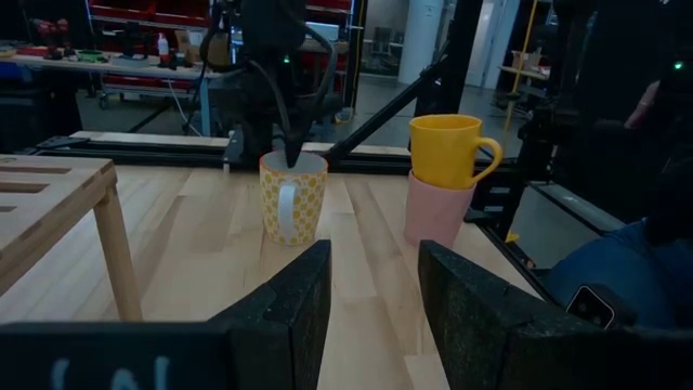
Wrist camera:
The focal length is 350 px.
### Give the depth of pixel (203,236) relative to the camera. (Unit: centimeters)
It's roughly 45.9 centimeters from the lens.

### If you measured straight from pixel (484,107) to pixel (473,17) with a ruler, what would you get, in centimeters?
Around 451.8 centimeters.

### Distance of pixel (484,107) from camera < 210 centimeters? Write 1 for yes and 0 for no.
0

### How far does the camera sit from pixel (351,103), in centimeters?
It's roughly 371.5 centimeters from the lens.

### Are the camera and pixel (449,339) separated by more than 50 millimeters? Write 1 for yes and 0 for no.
1

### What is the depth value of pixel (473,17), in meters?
Close to 0.624 meters.

